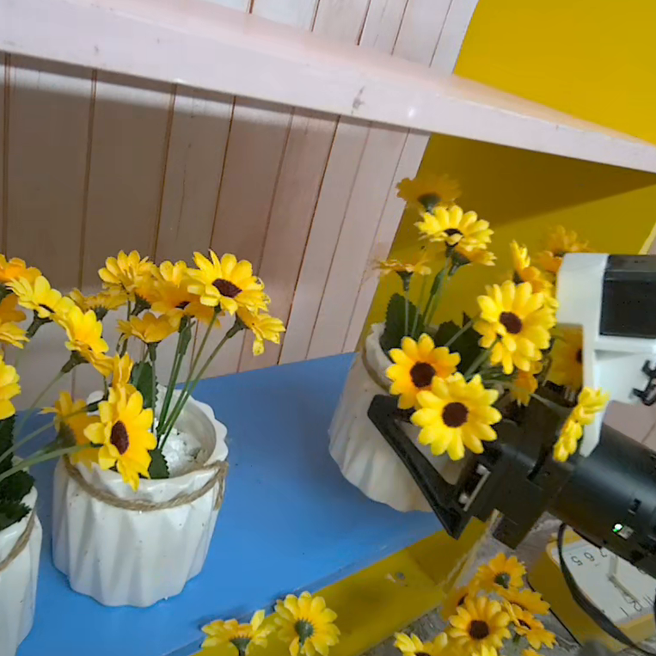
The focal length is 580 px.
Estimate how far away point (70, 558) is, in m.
0.296
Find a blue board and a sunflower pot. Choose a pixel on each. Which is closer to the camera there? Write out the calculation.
Blue board: pixel (300, 534), depth ~ 37.7 cm
Sunflower pot: pixel (128, 537), depth ~ 28.1 cm
Comparison: 28.1 < 37.7
Closer: sunflower pot
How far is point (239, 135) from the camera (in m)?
0.585
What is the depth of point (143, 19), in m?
0.135
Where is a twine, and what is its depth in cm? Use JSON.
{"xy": [220, 466], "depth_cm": 29.8}
